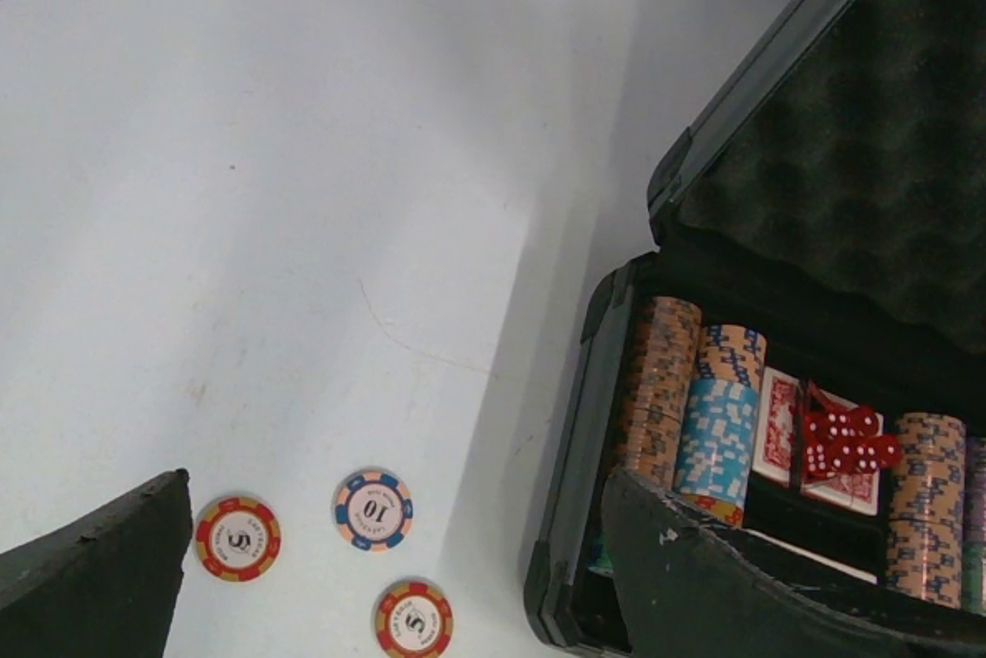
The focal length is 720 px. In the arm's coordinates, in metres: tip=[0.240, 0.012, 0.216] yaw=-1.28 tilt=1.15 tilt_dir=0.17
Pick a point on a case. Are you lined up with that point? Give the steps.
Case: at (877, 179)
Where the gripper would land if lowered straight down: (287, 545)
Error right in the picture ~ 0.272 m
Error up in the picture ~ 0.174 m
Picture right, in the arm's axes = (cos(yaw), sin(yaw)) = (cos(-1.28), sin(-1.28)) = (0.287, -0.958)
Picture up, in the arm's axes = (-sin(yaw), cos(yaw)) = (0.958, 0.287)
Move = error right * picture right + error up * picture up = 0.272 * (0.287, -0.958) + 0.174 * (0.958, 0.287) = (0.245, -0.211) m
Goal = tip + move = (0.240, 0.012) + (0.245, -0.211) = (0.485, -0.199) m
Distance to move = sqrt(0.245**2 + (-0.211)**2) = 0.323 m
Lined up (within 0.02 m)? 0.323 >= 0.02, so no
